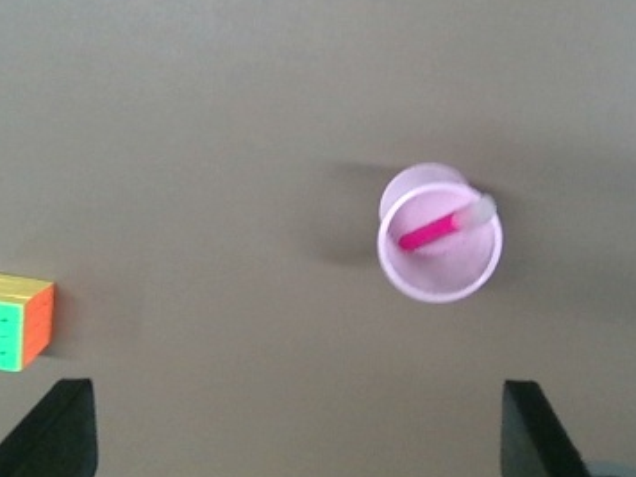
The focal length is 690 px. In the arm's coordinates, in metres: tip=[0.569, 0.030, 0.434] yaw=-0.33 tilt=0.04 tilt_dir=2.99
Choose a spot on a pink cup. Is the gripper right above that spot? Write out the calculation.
Pink cup: pixel (442, 272)
Spot straight below the gripper: (350, 186)
Gap right in the image ≈ 0.074 m
Gap up in the image ≈ -0.065 m
Image right, in the arm's axes = (cos(yaw), sin(yaw)) = (cos(-0.33), sin(-0.33)) = (0.946, -0.324)
Image up, in the arm's axes = (-sin(yaw), cos(yaw)) = (0.324, 0.946)
Move = gap right * image right + gap up * image up = 0.074 * (0.946, -0.324) + (-0.065) * (0.324, 0.946) = (0.049, -0.085) m
Goal = tip + move = (0.569, 0.030) + (0.049, -0.085) = (0.618, -0.055) m
Distance to move = sqrt(0.049^2 + (-0.085)^2) = 0.098 m
Lined up (within 0.02 m)? 0.098 >= 0.02, so no
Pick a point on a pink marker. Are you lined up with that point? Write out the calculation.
Pink marker: pixel (477, 213)
Spot straight below the gripper: (350, 186)
Gap right in the image ≈ 0.094 m
Gap up in the image ≈ -0.008 m
Image right, in the arm's axes = (cos(yaw), sin(yaw)) = (cos(-0.33), sin(-0.33)) = (0.946, -0.324)
Image up, in the arm's axes = (-sin(yaw), cos(yaw)) = (0.324, 0.946)
Move = gap right * image right + gap up * image up = 0.094 * (0.946, -0.324) + (-0.008) * (0.324, 0.946) = (0.086, -0.038) m
Goal = tip + move = (0.569, 0.030) + (0.086, -0.038) = (0.655, -0.008) m
Distance to move = sqrt(0.086^2 + (-0.038)^2) = 0.094 m
Lined up (within 0.02 m)? 0.094 >= 0.02, so no
